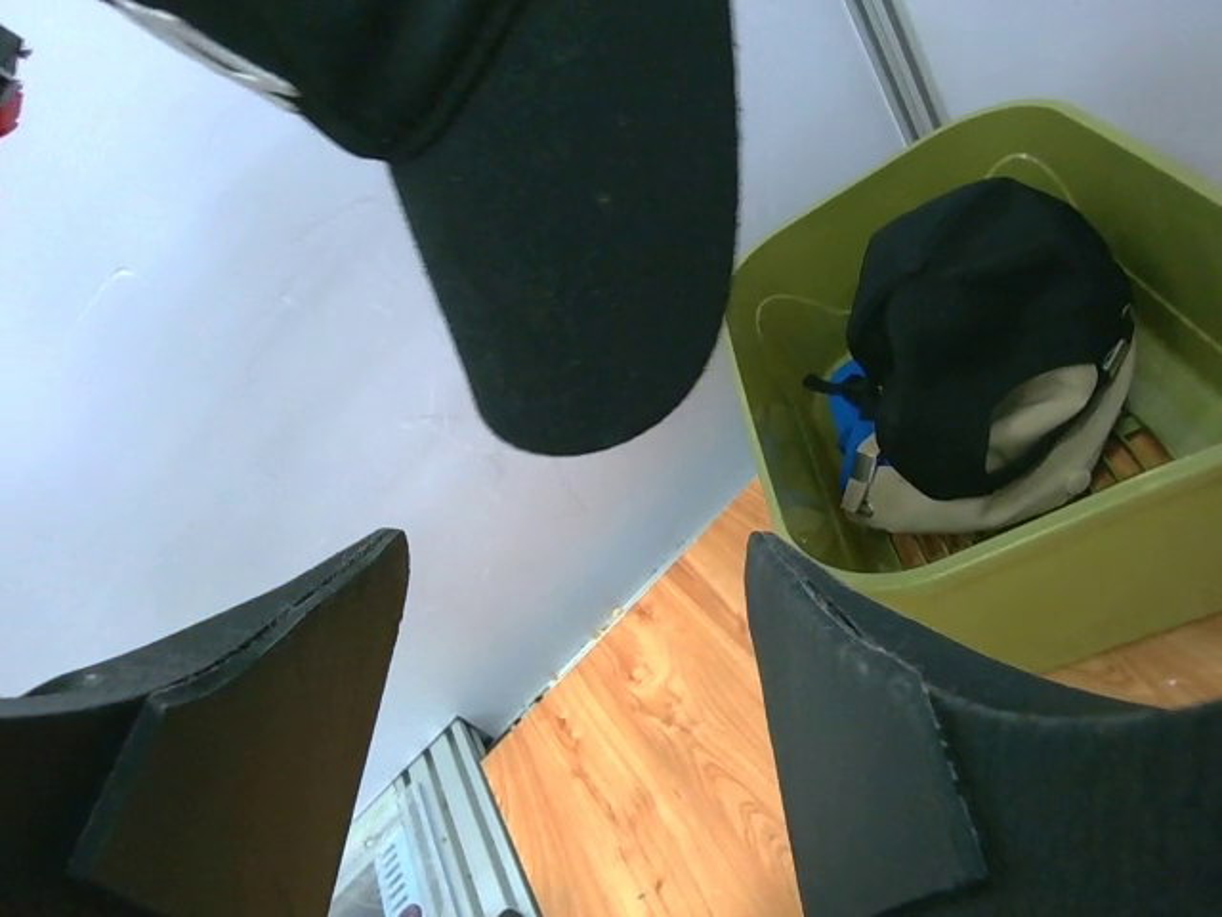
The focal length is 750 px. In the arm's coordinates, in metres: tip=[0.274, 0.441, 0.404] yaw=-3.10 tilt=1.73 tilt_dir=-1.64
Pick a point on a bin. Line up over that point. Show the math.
Bin: at (1117, 568)
Spot straight below the gripper: below the picture
Offset right in the picture ≈ 0.121 m
Offset up in the picture ≈ 0.137 m
Picture right, in the arm's axes = (cos(yaw), sin(yaw)) = (cos(-3.10), sin(-3.10)) = (-0.999, -0.042)
Picture up, in the arm's axes = (-sin(yaw), cos(yaw)) = (0.042, -0.999)
Move = offset right · picture right + offset up · picture up = 0.121 · (-0.999, -0.042) + 0.137 · (0.042, -0.999) = (-0.115, -0.142) m
New position = tip + move = (0.274, 0.441) + (-0.115, -0.142) = (0.159, 0.299) m
Length of the move = √((-0.115)² + (-0.142)²) = 0.183 m
Lined up before the move (within 0.02 m)? 0.183 ≥ 0.02, so no
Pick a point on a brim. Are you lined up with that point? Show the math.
Brim: at (625, 96)
Spot straight below the gripper: below the picture
Offset right in the picture ≈ 0.051 m
Offset up in the picture ≈ 0.043 m
Picture right, in the arm's axes = (cos(yaw), sin(yaw)) = (cos(-3.10), sin(-3.10)) = (-0.999, -0.042)
Picture up, in the arm's axes = (-sin(yaw), cos(yaw)) = (0.042, -0.999)
Move = offset right · picture right + offset up · picture up = 0.051 · (-0.999, -0.042) + 0.043 · (0.042, -0.999) = (-0.049, -0.045) m
New position = tip + move = (0.274, 0.441) + (-0.049, -0.045) = (0.225, 0.396) m
Length of the move = √((-0.049)² + (-0.045)²) = 0.067 m
Lined up (within 0.02 m)? 0.067 ≥ 0.02, so no
